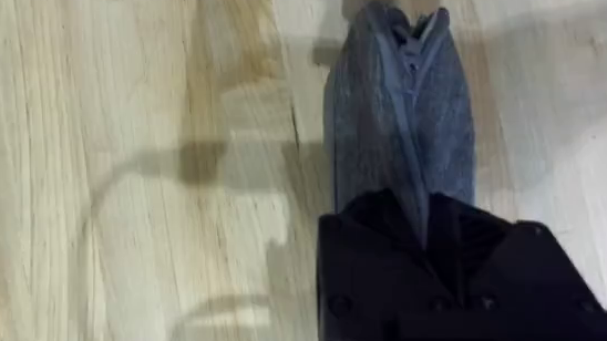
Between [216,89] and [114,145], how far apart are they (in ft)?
0.25

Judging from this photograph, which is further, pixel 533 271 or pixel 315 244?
pixel 315 244

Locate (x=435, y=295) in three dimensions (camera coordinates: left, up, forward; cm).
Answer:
(-4.2, -4.0, 12.8)

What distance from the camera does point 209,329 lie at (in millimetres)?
259

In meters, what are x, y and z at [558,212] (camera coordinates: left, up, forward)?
(-0.170, -0.028, 0.265)

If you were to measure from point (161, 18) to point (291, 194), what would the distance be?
0.15 m

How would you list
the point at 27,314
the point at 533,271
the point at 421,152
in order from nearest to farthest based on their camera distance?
the point at 533,271 < the point at 421,152 < the point at 27,314

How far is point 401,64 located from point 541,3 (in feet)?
0.54

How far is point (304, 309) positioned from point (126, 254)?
119 mm

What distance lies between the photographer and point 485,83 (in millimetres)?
271

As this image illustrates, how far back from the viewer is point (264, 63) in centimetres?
27.0

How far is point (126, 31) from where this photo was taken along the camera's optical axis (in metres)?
0.27

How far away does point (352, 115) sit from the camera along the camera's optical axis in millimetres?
204

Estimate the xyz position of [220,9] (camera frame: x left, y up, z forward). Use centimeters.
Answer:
(5.5, 10.8, 27.2)

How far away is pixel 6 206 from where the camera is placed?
0.26m

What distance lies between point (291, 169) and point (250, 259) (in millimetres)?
64

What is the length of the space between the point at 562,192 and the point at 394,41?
0.555ft

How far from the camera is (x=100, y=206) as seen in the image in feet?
0.86

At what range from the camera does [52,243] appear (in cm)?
26.1

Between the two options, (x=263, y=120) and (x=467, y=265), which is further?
(x=263, y=120)

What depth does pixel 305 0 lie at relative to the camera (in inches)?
10.75

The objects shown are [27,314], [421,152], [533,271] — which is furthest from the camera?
[27,314]

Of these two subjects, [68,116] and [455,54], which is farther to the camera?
[68,116]
